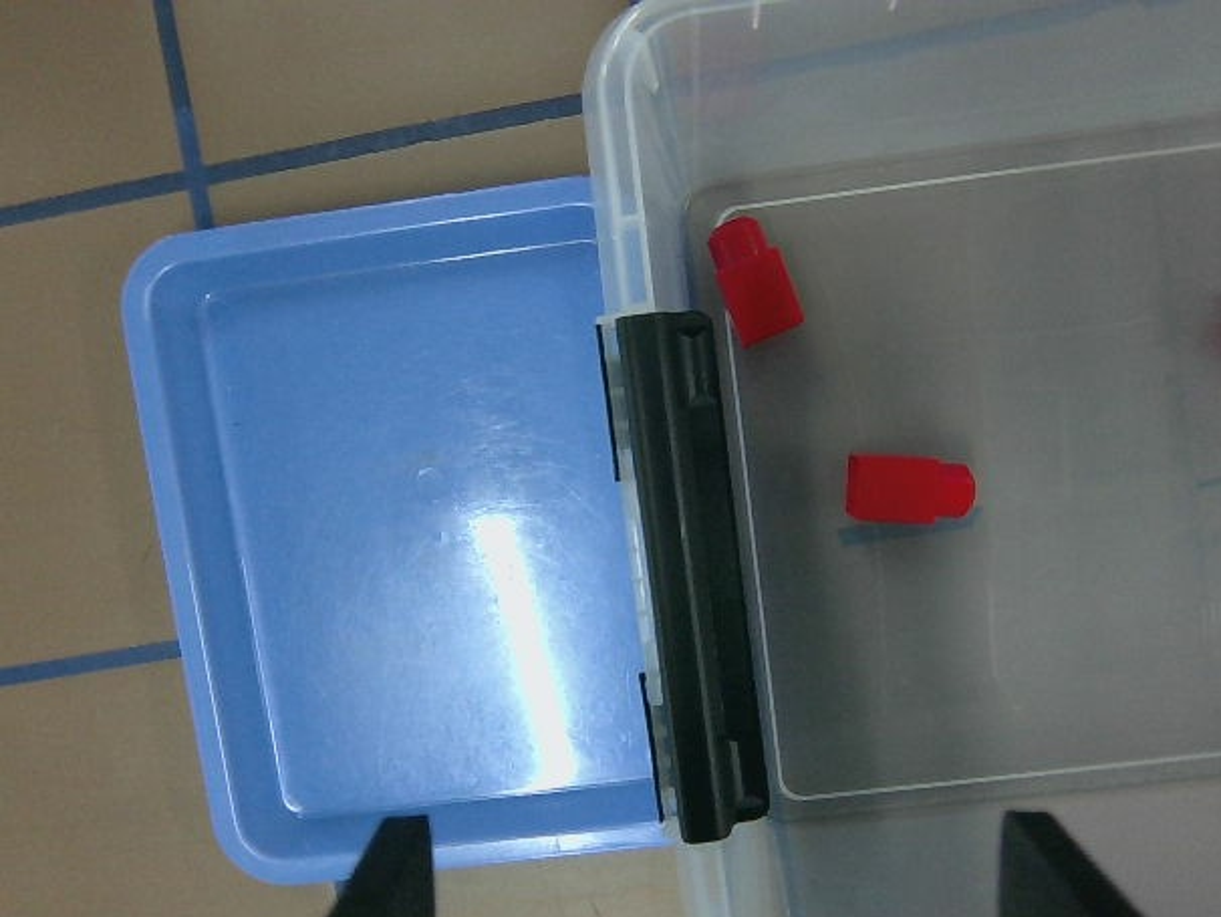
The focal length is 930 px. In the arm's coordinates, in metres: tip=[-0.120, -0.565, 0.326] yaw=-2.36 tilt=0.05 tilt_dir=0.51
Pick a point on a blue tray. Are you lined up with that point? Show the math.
Blue tray: at (369, 387)
Spot straight below the gripper: (709, 616)
Gap right in the picture ≈ -0.174 m
Gap up in the picture ≈ 0.080 m
Picture right, in the arm's axes = (cos(yaw), sin(yaw)) = (cos(-2.36), sin(-2.36)) = (-0.710, -0.704)
Picture up, in the arm's axes = (-sin(yaw), cos(yaw)) = (0.704, -0.710)
Move = gap right · picture right + gap up · picture up = -0.174 · (-0.710, -0.704) + 0.080 · (0.704, -0.710) = (0.180, 0.066) m
Target = tip + move = (-0.120, -0.565) + (0.180, 0.066) = (0.060, -0.499) m
Distance to move = √(0.180² + 0.066²) = 0.192 m
Lined up (within 0.02 m)? 0.192 ≥ 0.02, so no
